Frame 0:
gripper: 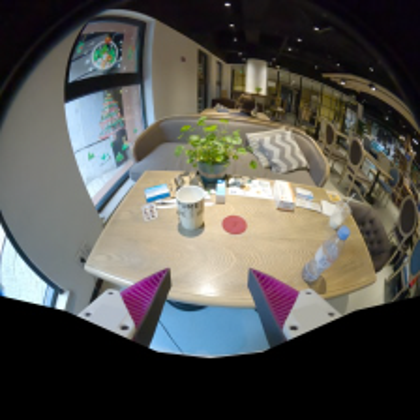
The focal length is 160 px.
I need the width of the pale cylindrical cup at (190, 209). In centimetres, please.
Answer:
Around 8.1 centimetres, I'd say.
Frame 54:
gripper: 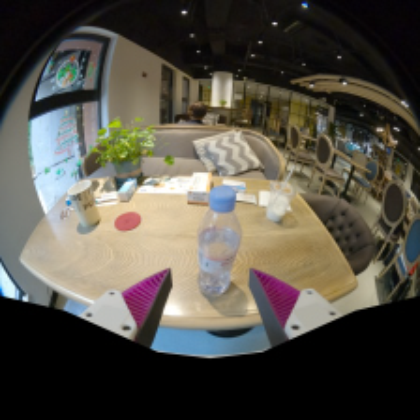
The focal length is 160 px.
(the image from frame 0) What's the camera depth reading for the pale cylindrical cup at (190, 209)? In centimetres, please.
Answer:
Somewhere near 48.5 centimetres.
